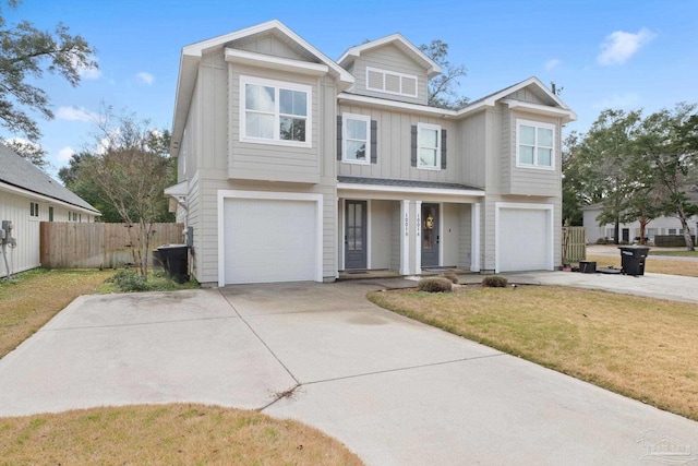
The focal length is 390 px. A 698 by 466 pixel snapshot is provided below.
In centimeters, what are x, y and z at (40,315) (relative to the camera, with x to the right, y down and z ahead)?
(-514, 138, 655)

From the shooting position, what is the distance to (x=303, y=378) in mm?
3887

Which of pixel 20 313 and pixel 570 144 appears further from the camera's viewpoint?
pixel 570 144

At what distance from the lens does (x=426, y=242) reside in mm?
13680

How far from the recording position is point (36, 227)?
1398 cm

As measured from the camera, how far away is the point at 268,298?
819cm

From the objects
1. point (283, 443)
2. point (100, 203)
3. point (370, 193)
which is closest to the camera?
point (283, 443)

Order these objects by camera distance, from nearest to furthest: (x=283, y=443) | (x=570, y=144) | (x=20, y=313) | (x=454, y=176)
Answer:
(x=283, y=443), (x=20, y=313), (x=454, y=176), (x=570, y=144)

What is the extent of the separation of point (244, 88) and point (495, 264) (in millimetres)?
9410

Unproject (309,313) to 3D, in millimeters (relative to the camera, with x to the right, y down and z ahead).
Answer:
(-691, 1402, 6816)

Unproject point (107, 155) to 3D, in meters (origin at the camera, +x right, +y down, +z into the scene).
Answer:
(-8.10, -2.60, 13.16)

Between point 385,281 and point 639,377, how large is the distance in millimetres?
7288

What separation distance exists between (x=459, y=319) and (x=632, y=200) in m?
31.7

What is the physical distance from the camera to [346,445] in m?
2.66

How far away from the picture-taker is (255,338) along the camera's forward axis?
5.26 m

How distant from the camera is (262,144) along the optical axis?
945 cm

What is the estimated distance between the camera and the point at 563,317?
21.4ft

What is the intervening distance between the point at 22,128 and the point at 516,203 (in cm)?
2197

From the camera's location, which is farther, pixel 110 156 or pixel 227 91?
pixel 110 156

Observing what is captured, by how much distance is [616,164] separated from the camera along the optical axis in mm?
35906

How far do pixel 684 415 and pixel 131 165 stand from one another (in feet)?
44.5

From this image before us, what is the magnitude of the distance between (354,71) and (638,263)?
11103mm

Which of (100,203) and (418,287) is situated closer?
(418,287)
